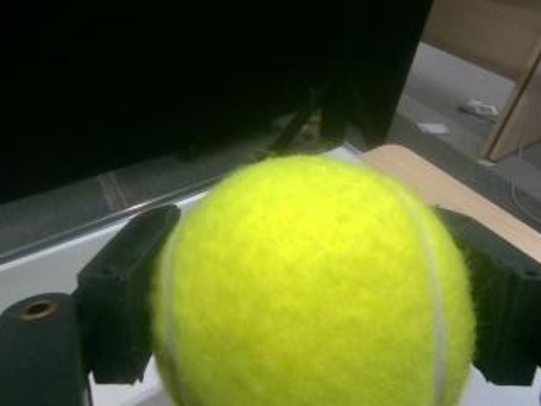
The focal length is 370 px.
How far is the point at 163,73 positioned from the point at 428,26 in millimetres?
1152

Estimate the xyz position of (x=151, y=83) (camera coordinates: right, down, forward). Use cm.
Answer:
(-34.0, -34.0, 104.3)

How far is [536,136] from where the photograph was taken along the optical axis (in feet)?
5.246

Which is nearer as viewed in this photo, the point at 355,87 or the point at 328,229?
the point at 328,229

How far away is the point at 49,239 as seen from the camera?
3.602ft

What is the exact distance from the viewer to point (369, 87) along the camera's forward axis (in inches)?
49.55

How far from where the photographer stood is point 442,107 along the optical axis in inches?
72.51

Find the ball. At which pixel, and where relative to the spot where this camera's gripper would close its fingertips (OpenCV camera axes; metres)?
(315, 283), offset (-0.002, 0.004, -0.063)

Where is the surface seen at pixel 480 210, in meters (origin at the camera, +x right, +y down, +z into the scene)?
(0.224, 0.008, 0.391)

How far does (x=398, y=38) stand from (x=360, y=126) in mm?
327

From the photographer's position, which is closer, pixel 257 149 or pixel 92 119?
pixel 92 119

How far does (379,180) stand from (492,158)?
67.33 inches

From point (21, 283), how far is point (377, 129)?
1304mm

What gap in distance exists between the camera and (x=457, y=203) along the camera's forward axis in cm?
39.8

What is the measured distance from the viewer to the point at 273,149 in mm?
1421

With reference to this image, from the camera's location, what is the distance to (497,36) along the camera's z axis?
1.334 m

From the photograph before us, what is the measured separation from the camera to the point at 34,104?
916 millimetres

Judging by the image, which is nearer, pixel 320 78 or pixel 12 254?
pixel 12 254
